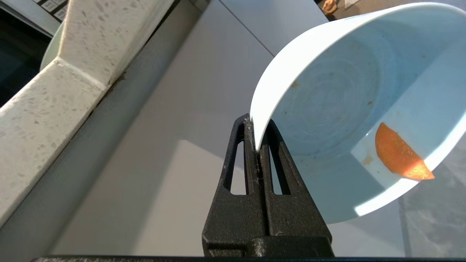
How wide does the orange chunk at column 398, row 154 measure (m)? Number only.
0.020
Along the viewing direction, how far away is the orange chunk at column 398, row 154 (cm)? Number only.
16.0
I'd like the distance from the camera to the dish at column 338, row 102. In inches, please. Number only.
6.6
